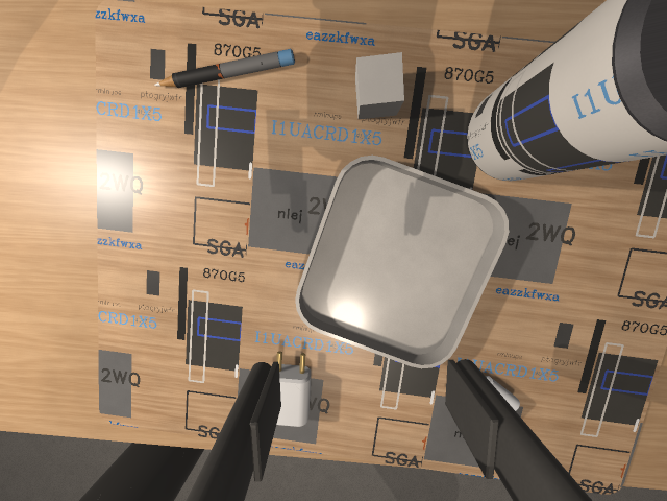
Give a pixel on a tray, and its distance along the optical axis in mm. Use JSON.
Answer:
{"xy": [400, 261], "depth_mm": 221}

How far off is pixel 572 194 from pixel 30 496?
6.943 feet

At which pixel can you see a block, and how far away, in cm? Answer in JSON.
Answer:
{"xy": [379, 86], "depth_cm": 18.0}

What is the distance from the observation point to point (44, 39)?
21.4 centimetres

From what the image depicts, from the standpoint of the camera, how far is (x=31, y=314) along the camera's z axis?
9.77 inches

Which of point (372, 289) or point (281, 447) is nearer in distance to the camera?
point (372, 289)

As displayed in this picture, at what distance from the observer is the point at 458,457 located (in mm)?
246

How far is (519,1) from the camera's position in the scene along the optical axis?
196mm

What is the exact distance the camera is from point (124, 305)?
24.0 cm

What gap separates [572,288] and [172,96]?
34.4cm

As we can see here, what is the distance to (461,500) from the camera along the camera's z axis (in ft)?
3.684

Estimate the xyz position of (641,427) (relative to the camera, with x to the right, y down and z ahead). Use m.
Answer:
(0.258, 0.148, 0.235)

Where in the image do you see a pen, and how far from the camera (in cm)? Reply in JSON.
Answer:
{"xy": [229, 69], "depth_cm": 20.1}

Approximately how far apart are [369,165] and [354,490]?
1391 millimetres

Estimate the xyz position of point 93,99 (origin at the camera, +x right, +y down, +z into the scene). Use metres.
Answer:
(-0.188, -0.118, 0.219)

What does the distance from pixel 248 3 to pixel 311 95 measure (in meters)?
0.079

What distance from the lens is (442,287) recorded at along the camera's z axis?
222mm

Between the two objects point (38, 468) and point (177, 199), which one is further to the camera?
point (38, 468)

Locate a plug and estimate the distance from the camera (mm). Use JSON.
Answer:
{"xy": [294, 392], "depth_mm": 219}

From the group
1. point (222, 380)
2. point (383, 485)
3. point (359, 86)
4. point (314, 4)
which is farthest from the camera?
point (383, 485)

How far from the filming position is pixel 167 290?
9.32 inches

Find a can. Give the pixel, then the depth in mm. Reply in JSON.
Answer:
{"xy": [581, 98], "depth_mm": 108}
